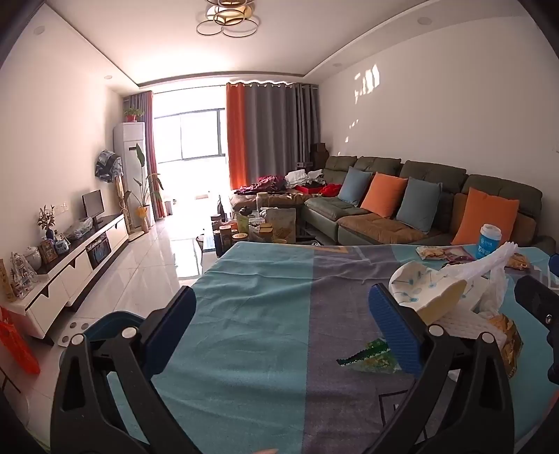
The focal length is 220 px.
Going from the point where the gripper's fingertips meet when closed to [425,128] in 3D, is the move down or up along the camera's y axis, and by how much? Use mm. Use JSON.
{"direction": "up", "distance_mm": 948}

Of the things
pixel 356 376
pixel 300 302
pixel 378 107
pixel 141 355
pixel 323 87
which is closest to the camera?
pixel 141 355

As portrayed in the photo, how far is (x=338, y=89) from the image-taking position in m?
2.87

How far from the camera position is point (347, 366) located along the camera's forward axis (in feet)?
0.58

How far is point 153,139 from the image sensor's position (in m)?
2.94

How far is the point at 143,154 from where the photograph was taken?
2622 millimetres

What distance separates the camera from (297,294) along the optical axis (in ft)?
0.98

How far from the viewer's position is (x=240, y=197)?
2552 millimetres

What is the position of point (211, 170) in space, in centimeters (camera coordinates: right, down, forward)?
(-135.3, -102.7, 386.1)

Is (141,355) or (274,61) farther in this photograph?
(274,61)

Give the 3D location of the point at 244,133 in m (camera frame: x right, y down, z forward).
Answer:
(-0.648, -1.533, 3.363)

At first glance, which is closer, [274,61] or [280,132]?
[274,61]

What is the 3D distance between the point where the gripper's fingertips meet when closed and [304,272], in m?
0.24

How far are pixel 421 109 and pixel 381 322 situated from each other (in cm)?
225.9

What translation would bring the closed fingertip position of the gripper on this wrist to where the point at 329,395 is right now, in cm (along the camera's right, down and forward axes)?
(4.3, 12.0, 1.5)

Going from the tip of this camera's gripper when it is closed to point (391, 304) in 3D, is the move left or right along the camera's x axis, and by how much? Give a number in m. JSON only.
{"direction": "right", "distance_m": 0.050}

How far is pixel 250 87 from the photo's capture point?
3.16m

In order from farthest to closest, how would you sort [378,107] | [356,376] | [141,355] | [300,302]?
1. [378,107]
2. [300,302]
3. [356,376]
4. [141,355]

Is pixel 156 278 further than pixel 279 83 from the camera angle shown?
No

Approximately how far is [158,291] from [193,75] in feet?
10.20

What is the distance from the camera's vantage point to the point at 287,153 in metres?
3.68

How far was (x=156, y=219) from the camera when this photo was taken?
10.550 ft

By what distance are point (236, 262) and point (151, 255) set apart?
213.7cm

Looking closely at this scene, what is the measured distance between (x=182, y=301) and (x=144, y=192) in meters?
3.49

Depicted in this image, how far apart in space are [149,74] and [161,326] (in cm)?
359.1

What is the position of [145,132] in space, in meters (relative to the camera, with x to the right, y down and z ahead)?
(-2.275, -1.539, 2.794)

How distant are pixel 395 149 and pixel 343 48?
1.43 m
